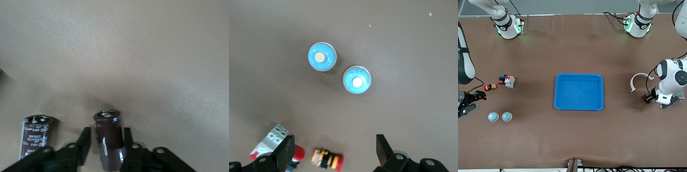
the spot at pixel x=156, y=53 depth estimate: 16cm
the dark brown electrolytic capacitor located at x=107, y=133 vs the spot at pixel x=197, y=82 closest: The dark brown electrolytic capacitor located at x=107, y=133
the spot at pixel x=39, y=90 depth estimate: 16cm
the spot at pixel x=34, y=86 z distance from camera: 16cm
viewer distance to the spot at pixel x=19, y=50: 15cm
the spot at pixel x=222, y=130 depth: 17cm
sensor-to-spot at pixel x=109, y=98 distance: 16cm
